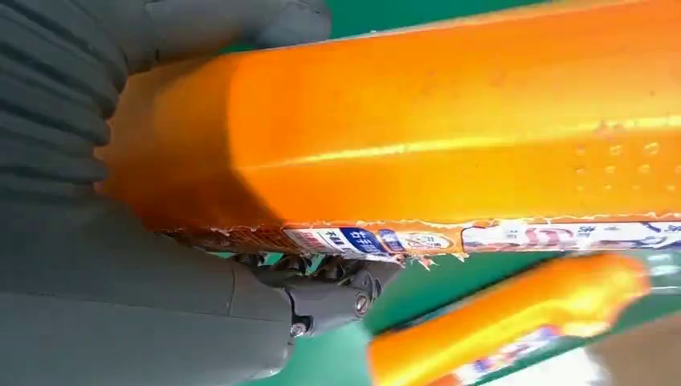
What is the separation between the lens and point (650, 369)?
1.754ft

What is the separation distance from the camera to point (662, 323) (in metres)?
0.542

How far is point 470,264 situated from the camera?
0.302 m
